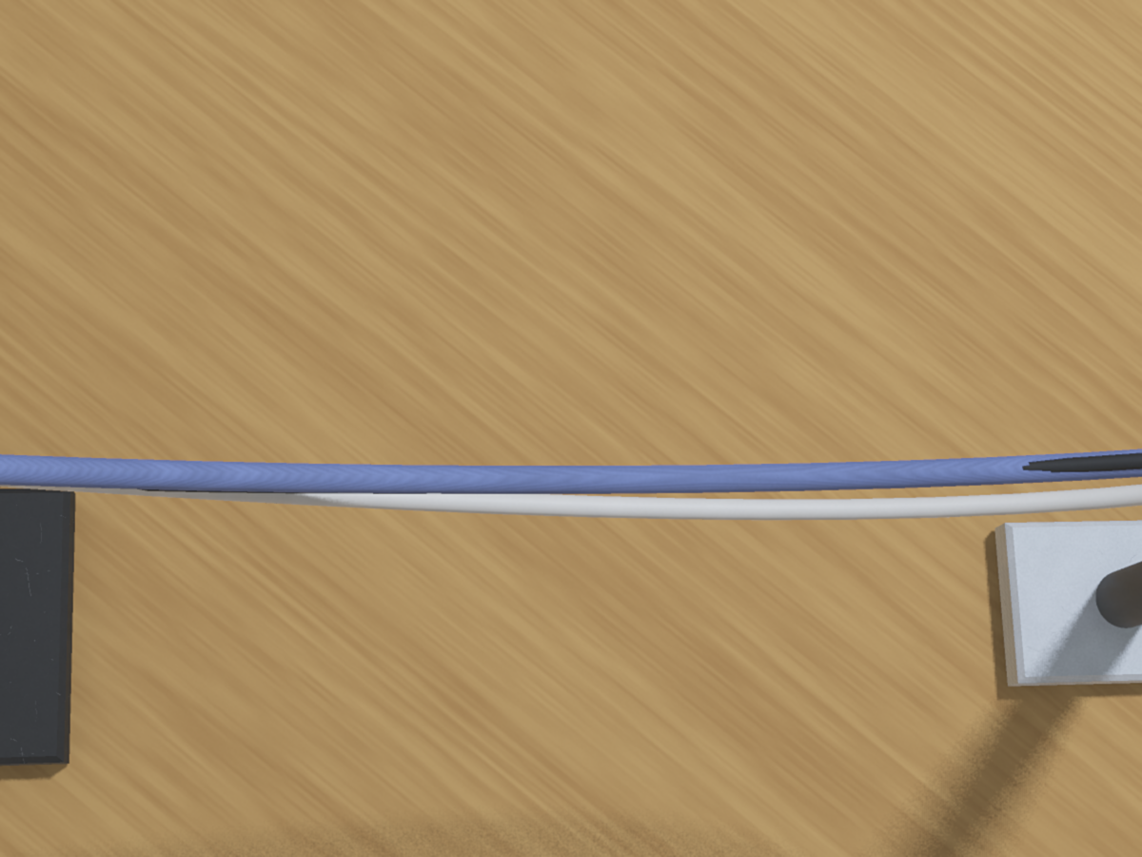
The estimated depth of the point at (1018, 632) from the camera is 25.4 inches.
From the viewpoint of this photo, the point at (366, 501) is 16.3 inches away.
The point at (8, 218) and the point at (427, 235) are 5.8 inches apart.
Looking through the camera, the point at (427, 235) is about 26.4 inches away.
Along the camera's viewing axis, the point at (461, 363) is 26.1 inches out.
